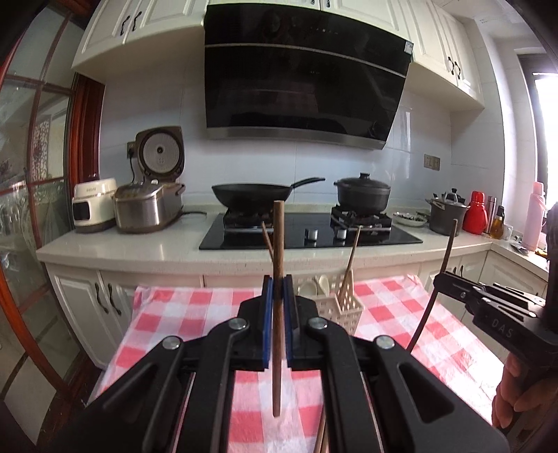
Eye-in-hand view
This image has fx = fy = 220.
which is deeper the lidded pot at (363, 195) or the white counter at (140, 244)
the lidded pot
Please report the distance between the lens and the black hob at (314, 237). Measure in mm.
around 664 mm
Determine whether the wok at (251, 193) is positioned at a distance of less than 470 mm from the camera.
no
